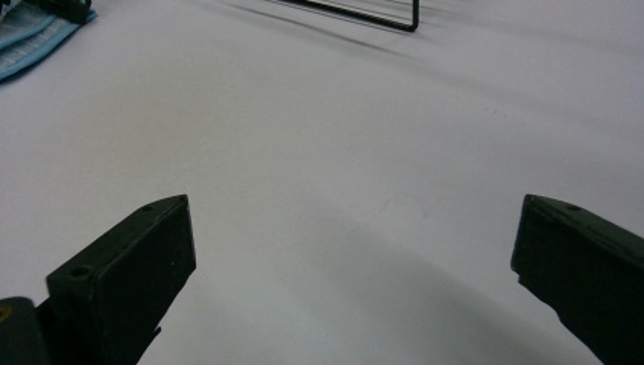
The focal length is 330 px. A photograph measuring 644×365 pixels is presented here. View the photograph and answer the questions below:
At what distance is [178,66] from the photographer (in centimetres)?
27.9

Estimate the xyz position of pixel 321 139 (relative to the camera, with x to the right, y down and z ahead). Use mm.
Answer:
(0, -25, 194)

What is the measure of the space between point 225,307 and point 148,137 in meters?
0.144

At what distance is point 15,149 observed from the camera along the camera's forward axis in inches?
10.14

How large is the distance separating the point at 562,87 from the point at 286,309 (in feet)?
0.608

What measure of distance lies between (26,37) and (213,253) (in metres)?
0.356

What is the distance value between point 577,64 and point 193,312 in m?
0.242

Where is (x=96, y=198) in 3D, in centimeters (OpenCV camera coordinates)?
(-14.1, 1.0, 20.5)

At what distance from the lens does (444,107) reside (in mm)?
188

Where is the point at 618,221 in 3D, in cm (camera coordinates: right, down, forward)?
(12.0, 1.6, 13.3)

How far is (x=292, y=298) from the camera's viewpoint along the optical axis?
0.142m

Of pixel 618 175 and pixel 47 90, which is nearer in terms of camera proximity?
pixel 618 175

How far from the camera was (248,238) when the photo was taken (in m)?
0.165

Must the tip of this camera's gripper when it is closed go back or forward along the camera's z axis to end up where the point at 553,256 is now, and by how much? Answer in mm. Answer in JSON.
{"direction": "back", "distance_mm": 36}

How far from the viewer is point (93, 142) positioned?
241mm

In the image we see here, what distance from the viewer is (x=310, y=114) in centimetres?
20.9

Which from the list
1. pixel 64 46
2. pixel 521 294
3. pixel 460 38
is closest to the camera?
pixel 521 294

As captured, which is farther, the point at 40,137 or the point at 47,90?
the point at 47,90

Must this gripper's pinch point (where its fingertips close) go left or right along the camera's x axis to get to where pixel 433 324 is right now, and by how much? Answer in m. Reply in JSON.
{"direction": "right", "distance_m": 0.034}

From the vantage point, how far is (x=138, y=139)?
9.12 inches

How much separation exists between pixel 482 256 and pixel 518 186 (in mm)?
40

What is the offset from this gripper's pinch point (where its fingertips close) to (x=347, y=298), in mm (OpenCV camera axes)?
(2, 42, 25)

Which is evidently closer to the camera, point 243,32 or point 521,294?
point 521,294

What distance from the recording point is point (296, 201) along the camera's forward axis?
0.172 m

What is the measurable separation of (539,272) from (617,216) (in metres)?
0.085

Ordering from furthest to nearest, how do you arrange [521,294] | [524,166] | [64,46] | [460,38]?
[64,46] > [460,38] > [524,166] > [521,294]

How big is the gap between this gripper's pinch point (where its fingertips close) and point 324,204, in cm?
5.5
